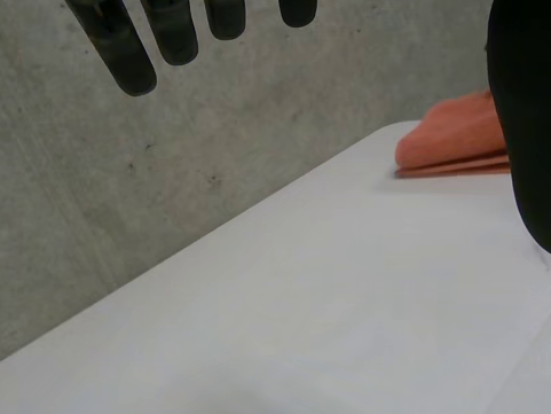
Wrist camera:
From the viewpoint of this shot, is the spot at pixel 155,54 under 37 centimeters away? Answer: no
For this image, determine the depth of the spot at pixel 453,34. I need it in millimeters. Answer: The depth is 1104 millimeters.
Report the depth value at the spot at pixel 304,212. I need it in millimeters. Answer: Approximately 672 millimeters.
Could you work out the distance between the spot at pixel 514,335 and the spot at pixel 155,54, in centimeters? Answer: roughly 60.2 centimeters
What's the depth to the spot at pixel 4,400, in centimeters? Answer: It's about 50.3 centimeters away.
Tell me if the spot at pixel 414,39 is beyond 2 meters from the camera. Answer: no
